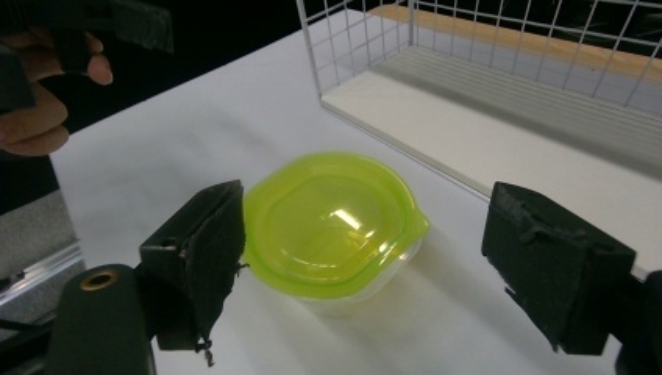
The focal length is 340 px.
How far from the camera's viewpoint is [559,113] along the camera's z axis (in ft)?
0.979

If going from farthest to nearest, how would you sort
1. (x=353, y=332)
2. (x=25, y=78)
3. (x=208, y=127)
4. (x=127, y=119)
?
1. (x=127, y=119)
2. (x=208, y=127)
3. (x=353, y=332)
4. (x=25, y=78)

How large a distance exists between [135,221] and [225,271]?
0.908 ft

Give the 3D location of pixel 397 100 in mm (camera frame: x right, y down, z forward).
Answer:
(69, -89, 351)

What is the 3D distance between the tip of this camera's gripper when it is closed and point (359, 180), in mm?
103

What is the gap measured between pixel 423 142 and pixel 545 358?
0.180 m

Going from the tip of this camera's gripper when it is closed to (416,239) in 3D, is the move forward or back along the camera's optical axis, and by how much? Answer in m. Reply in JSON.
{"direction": "forward", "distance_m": 0.065}

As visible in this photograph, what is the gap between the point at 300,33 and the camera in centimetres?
56.0

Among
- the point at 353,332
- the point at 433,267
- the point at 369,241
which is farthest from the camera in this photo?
the point at 433,267

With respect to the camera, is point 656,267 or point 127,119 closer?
point 656,267

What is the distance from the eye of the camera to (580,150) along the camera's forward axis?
26.4 cm

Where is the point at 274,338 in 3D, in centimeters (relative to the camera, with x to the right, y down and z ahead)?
(-3.6, 9.5, 21.3)

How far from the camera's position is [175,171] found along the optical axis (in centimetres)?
35.0

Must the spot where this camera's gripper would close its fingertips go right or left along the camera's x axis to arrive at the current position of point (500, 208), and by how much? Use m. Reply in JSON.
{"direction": "right", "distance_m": 0.034}

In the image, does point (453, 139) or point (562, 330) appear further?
point (453, 139)

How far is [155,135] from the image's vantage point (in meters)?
0.404

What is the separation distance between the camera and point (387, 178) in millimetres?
206

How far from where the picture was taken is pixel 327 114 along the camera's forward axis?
0.379 meters

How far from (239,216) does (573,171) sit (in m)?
0.265

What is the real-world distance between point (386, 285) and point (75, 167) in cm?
37.2

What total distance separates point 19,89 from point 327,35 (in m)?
0.468

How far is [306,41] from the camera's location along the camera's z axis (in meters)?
0.338

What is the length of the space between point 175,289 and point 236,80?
455mm

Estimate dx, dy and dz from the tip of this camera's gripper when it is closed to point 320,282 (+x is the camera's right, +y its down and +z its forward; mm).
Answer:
(-14, 41, 58)

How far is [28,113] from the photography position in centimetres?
22.6

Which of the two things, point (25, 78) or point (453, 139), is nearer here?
point (25, 78)

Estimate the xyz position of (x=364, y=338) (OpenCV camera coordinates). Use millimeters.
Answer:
(21, 92, 205)
